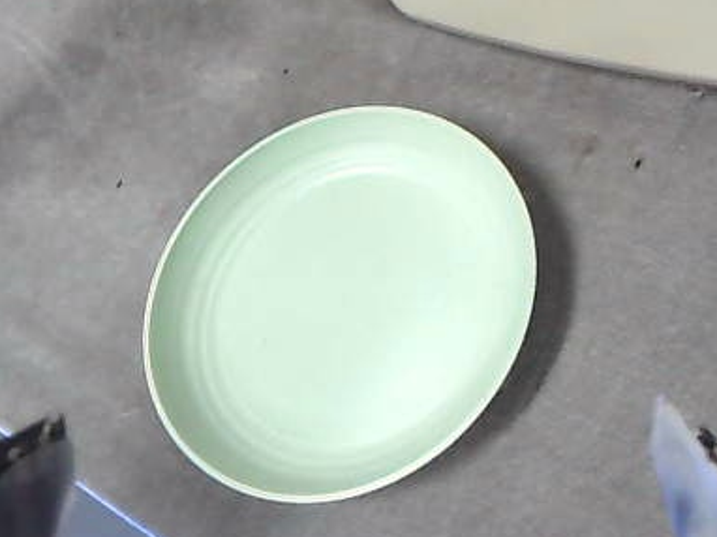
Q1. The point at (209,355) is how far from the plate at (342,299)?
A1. Approximately 7 centimetres.

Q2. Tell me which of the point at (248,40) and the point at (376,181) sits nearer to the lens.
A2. The point at (376,181) is closer to the camera.

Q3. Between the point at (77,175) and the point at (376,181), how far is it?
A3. It's about 21 centimetres.

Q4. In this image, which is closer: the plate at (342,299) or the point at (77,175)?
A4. Looks like the plate at (342,299).

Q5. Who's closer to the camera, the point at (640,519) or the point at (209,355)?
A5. The point at (640,519) is closest.

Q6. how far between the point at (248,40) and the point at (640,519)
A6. It comes to 35 centimetres.

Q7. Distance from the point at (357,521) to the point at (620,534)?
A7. The distance is about 11 centimetres.

